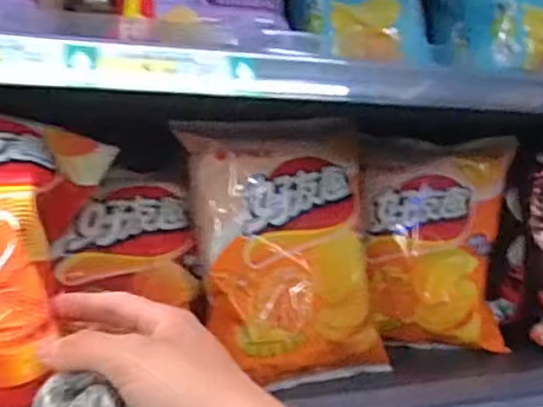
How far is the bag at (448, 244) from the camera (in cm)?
65.3
